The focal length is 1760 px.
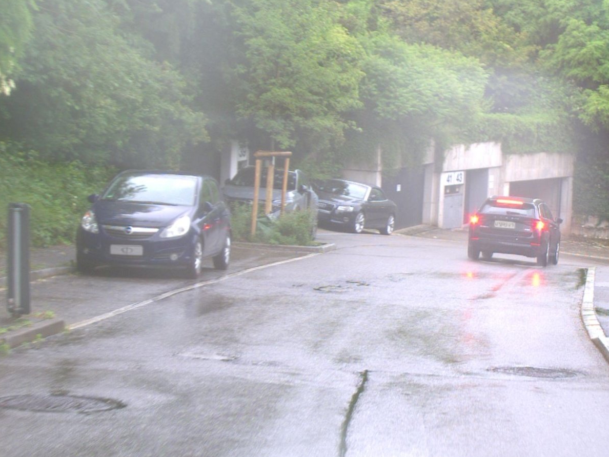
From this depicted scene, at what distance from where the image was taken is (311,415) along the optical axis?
1147 centimetres

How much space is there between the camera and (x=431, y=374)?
46.3ft

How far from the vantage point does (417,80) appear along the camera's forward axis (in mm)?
55204

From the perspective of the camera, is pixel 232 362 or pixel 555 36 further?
pixel 555 36

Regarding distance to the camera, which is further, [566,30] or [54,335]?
[566,30]

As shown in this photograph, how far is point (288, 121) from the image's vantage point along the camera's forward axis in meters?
34.9

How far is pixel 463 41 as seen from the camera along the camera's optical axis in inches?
2731

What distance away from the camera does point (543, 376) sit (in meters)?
14.3

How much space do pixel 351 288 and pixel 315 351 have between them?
28.3 feet

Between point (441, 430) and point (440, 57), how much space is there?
47868 mm

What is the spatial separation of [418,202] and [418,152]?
219 cm

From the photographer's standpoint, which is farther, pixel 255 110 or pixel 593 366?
pixel 255 110

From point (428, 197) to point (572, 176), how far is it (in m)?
12.1

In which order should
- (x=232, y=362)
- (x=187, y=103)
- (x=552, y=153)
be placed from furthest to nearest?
(x=552, y=153) → (x=187, y=103) → (x=232, y=362)

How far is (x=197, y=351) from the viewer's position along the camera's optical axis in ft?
48.5

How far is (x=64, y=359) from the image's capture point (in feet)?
47.4

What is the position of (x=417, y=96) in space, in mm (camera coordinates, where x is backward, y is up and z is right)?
(-54765, 4085, 3526)

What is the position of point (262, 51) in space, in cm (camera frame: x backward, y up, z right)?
(-3436, 344, -82)

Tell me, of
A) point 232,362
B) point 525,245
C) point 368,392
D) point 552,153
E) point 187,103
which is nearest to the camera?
point 368,392

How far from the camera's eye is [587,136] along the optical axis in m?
69.5

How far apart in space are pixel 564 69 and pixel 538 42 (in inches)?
81.0

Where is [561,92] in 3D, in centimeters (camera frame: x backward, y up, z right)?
(-6866, 529, 1006)

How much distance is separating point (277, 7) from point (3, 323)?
20750mm
